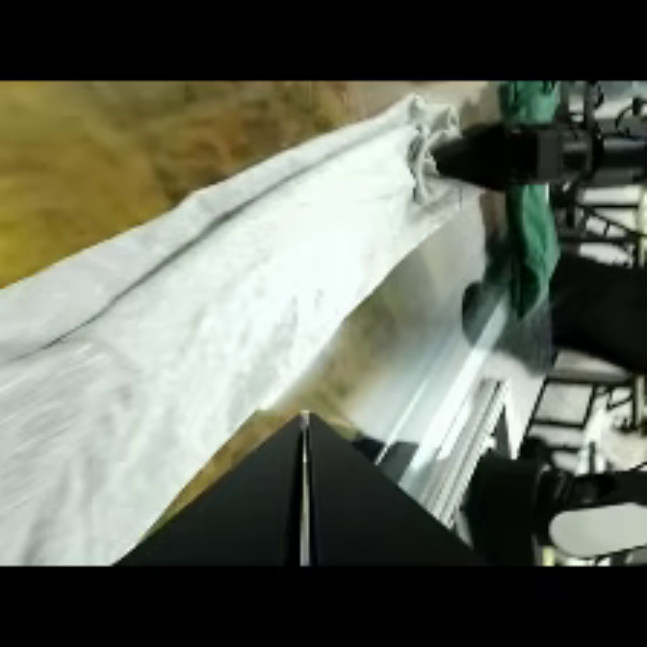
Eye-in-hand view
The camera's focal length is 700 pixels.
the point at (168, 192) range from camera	34 centimetres.
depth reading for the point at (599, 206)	257 centimetres.
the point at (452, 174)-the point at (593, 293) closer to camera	The point at (452, 174).
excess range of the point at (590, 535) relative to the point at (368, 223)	20 centimetres.
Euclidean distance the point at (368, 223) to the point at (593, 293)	151 centimetres.
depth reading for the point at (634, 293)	179 centimetres.
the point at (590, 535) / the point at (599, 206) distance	216 centimetres.
